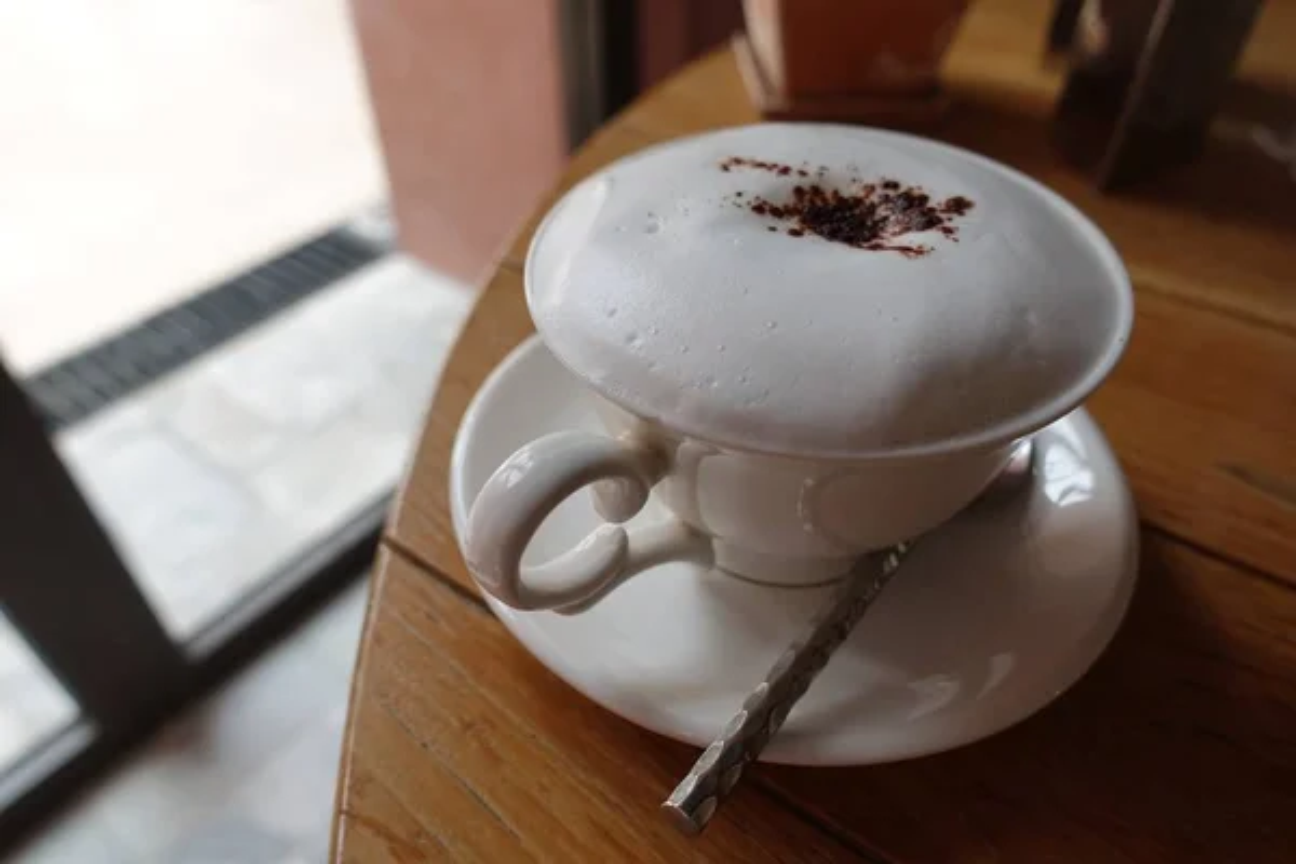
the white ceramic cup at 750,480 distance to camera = 9.3 inches.
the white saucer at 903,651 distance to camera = 10.5 inches.
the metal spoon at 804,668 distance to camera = 9.9 inches.
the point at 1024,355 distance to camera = 9.2 inches.
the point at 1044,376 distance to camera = 9.1 inches.
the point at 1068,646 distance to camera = 10.3 inches.
